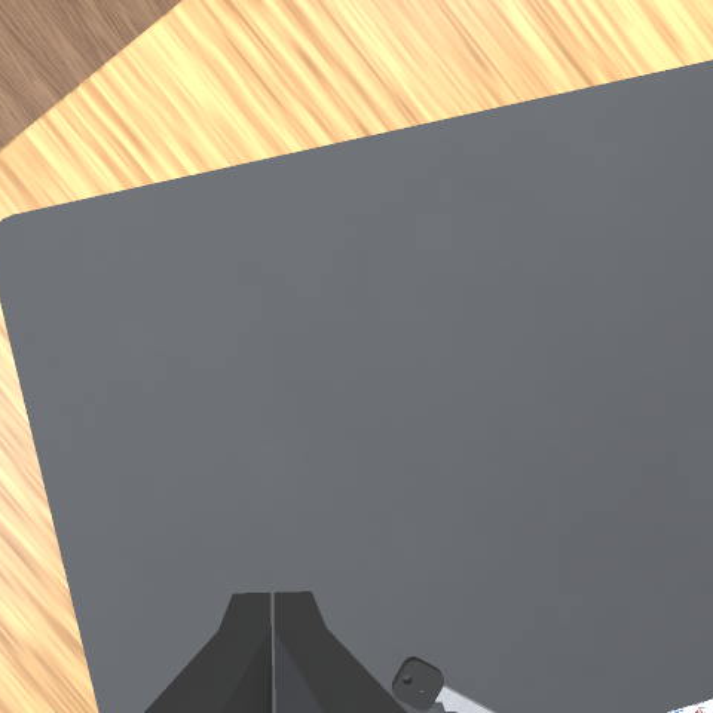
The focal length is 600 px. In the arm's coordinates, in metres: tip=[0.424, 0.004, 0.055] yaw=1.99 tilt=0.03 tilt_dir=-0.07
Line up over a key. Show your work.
Key: pixel (430, 689)
Spot straight below the gripper: (275, 518)
Gap right in the picture ~ 0.062 m
Gap up in the picture ~ -0.072 m
Picture right, in the arm's axes = (cos(yaw), sin(yaw)) = (cos(1.99), sin(1.99)) = (-0.407, 0.913)
Picture up, in the arm's axes = (-sin(yaw), cos(yaw)) = (-0.913, -0.407)
Move = gap right * picture right + gap up * picture up = 0.062 * (-0.407, 0.913) + (-0.072) * (-0.913, -0.407) = (0.041, 0.086) m
Target = tip + move = (0.424, 0.004) + (0.041, 0.086) = (0.465, 0.090) m
Distance to move = sqrt(0.041**2 + 0.086**2) = 0.095 m
Lined up before the move (within 0.02 m)? 0.095 >= 0.02, so no
